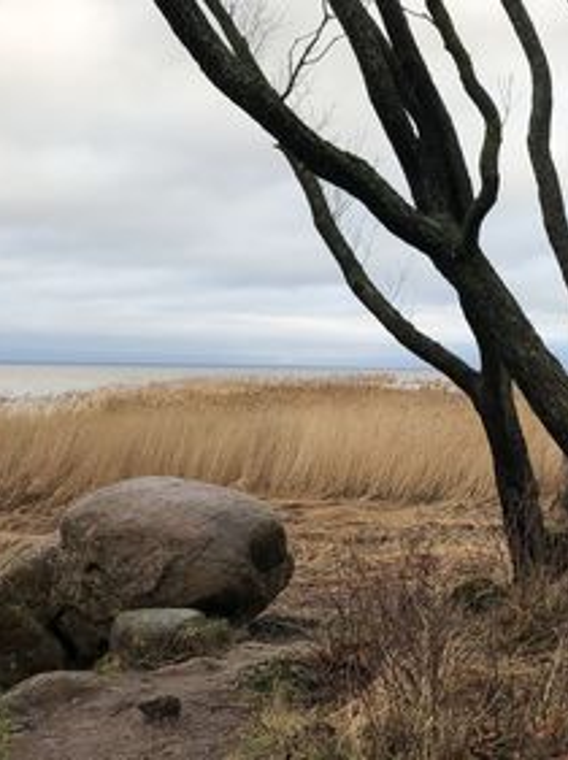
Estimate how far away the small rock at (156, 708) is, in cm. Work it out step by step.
Endpoints: (137, 711), (182, 704)
True size ≈ 19.4 cm
Size in pixels = √((182 - 137)² + (711 - 704)²) = 46 px
Focal length ≈ 1330 px
Distance from the camera = focal length × true size / size in pixels = 1330 × 19.4 / 46 = 560.9 cm
